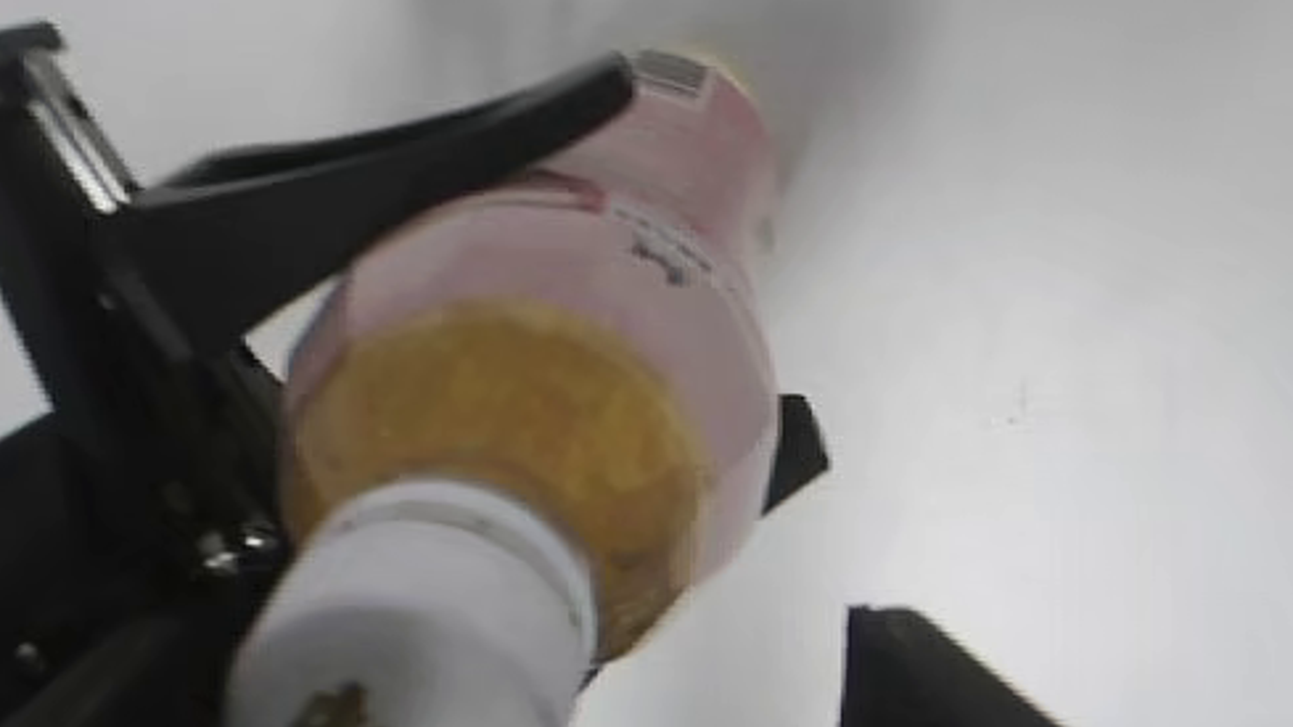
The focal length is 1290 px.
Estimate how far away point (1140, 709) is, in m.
0.328
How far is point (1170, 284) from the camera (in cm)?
29.7
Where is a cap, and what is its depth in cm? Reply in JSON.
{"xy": [405, 678], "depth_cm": 11.9}
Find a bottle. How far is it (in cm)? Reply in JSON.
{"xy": [535, 397], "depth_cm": 14.9}
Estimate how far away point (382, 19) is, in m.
0.332
